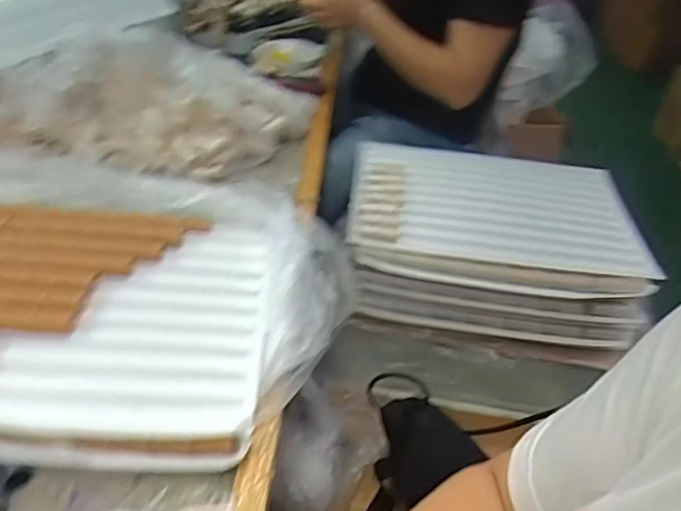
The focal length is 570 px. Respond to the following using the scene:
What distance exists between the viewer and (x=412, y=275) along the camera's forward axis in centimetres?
86.5

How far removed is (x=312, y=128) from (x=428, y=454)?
1.826 ft

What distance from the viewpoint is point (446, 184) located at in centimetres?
99.6

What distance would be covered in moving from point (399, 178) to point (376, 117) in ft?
1.074

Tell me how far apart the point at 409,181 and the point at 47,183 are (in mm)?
573

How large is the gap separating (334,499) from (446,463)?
198mm

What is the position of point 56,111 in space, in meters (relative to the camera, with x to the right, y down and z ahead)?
(-0.385, -0.195, 0.751)

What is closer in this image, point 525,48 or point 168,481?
point 168,481

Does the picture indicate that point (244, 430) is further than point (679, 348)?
Yes

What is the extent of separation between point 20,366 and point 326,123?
26.20 inches

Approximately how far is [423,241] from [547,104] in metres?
1.093

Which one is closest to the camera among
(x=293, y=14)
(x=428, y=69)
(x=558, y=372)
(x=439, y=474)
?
(x=439, y=474)

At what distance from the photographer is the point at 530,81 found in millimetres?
1598

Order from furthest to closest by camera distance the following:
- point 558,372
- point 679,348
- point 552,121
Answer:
point 552,121, point 558,372, point 679,348

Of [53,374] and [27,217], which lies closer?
[53,374]

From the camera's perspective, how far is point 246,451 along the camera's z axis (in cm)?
46.9

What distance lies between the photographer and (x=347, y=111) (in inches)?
51.00

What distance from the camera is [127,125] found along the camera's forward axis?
849 mm

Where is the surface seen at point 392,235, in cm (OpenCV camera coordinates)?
(7.8, -3.1, 86.5)

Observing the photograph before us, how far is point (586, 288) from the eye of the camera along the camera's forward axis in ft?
2.821

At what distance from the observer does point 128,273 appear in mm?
611

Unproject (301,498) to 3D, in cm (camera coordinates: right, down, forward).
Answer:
(-5.5, 34.2, 79.8)

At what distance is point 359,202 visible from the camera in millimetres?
958
